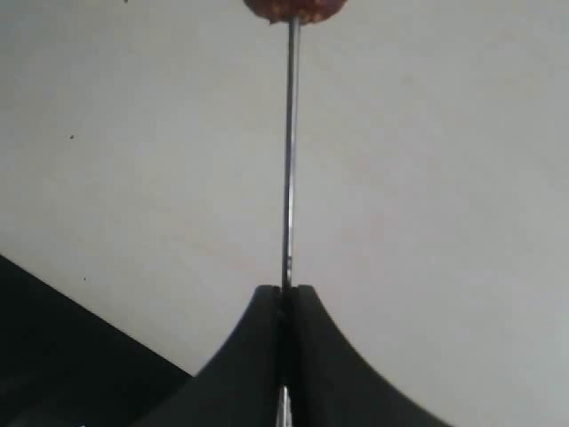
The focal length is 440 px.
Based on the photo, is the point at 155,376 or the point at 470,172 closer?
the point at 470,172

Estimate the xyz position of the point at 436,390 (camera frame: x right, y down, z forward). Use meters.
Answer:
(0.087, 0.110, 0.249)

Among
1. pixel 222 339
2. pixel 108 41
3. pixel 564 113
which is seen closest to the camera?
pixel 564 113

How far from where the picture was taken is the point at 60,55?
0.24 metres

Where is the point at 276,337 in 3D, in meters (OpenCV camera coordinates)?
(-0.001, 0.029, 0.090)

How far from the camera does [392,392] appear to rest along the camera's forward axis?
0.07 meters

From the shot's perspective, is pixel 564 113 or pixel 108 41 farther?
pixel 108 41

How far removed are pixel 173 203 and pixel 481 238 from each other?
6.62 inches

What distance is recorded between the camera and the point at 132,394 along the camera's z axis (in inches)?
10.91

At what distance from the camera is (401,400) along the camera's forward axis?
0.07 metres

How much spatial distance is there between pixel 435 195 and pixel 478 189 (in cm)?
2.1

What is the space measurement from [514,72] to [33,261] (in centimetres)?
28.7

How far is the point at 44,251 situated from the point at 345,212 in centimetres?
18.2

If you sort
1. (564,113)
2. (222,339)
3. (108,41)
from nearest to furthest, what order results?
1. (564,113)
2. (108,41)
3. (222,339)

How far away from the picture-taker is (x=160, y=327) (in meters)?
0.27

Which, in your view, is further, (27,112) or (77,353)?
(77,353)

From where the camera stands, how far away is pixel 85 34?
0.24 m

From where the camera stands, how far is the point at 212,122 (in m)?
0.24

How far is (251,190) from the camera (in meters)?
0.24

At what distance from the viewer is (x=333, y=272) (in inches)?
9.64

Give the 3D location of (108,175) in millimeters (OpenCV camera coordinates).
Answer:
(-100, -12, 252)

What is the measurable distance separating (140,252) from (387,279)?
0.14m

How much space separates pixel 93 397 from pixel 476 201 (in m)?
0.26
